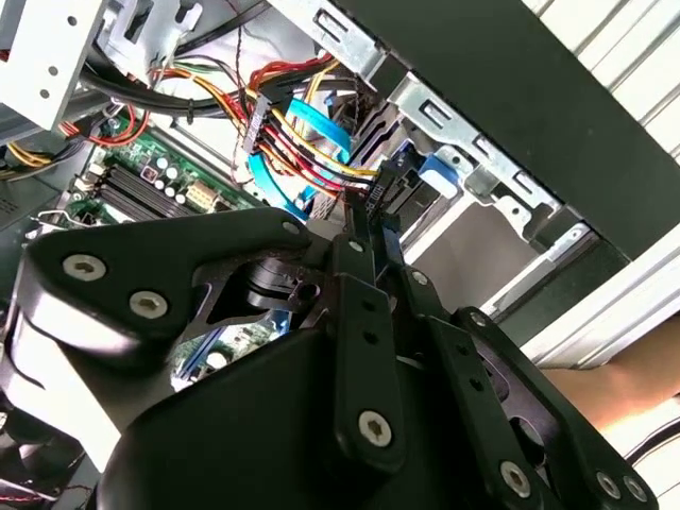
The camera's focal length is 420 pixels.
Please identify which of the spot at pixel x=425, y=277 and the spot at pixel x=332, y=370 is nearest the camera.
spot at pixel x=332, y=370
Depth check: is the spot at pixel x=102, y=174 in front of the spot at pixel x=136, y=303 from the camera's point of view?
no
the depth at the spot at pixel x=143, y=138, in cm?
32
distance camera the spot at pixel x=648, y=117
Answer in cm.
32
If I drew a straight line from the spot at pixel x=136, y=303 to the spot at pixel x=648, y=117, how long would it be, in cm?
39
